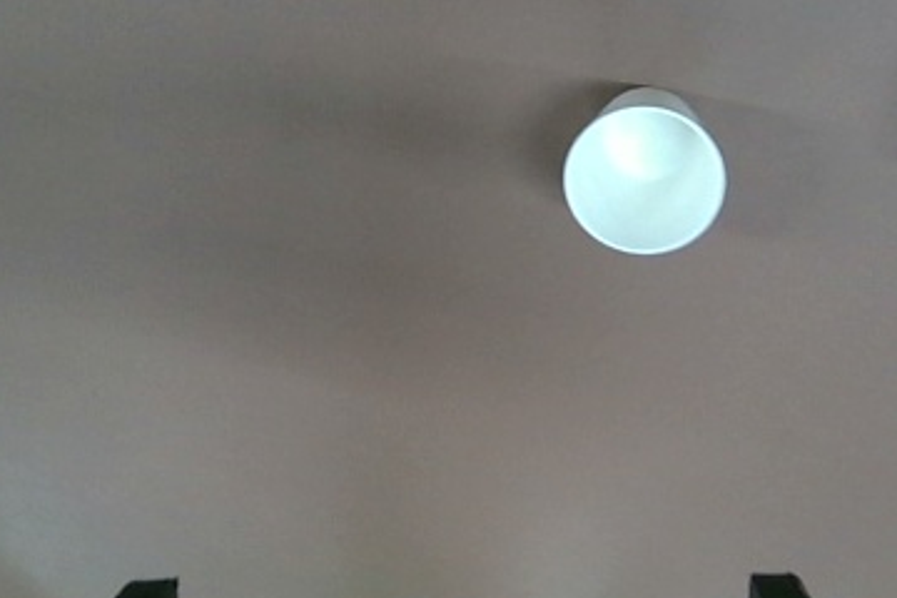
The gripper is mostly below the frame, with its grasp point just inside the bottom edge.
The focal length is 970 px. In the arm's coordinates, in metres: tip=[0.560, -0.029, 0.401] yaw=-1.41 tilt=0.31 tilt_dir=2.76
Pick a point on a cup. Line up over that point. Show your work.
Cup: at (641, 173)
Going straight down, the gripper lands at: (611, 107)
Gap right in the picture ≈ 0.015 m
Gap up in the picture ≈ -0.036 m
Picture right, in the arm's axes = (cos(yaw), sin(yaw)) = (cos(-1.41), sin(-1.41)) = (0.160, -0.987)
Picture up, in the arm's axes = (-sin(yaw), cos(yaw)) = (0.987, 0.160)
Move = gap right · picture right + gap up · picture up = 0.015 · (0.160, -0.987) + (-0.036) · (0.987, 0.160) = (-0.033, -0.021) m
New position = tip + move = (0.560, -0.029) + (-0.033, -0.021) = (0.527, -0.050) m
Distance to move = √((-0.033)² + (-0.021)²) = 0.039 m
Already lined up (within 0.02 m)? 0.039 ≥ 0.02, so no
